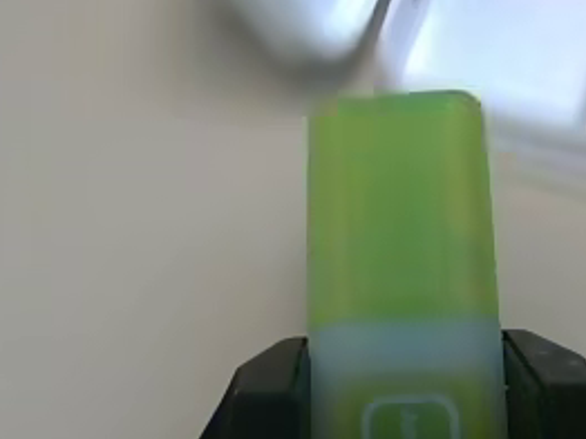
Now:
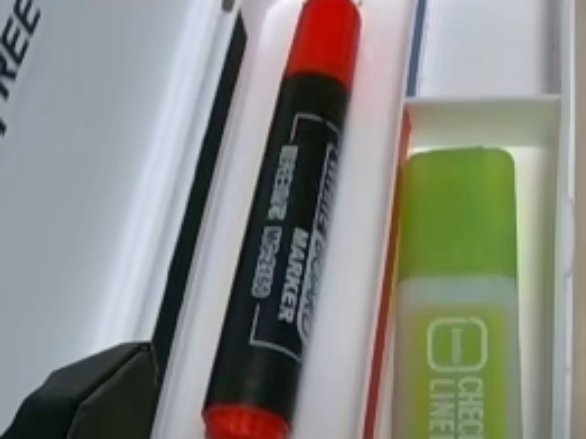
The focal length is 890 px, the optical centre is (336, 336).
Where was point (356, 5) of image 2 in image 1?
out of view
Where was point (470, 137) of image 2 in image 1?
out of view
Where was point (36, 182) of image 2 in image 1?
out of view
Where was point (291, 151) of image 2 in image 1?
out of view
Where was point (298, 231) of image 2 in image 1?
out of view
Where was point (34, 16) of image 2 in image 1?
out of view
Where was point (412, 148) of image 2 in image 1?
out of view
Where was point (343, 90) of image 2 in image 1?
out of view
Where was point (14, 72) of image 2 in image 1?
out of view
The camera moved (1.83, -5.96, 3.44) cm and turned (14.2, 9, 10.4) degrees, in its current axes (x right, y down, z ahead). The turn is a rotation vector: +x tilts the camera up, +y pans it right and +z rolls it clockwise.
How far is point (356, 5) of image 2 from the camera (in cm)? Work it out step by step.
In image 1: out of view, so can't triangulate
Estimated depth ≈ 23.0 cm
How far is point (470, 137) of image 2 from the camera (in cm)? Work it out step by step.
In image 1: out of view, so can't triangulate
Estimated depth ≈ 20.8 cm
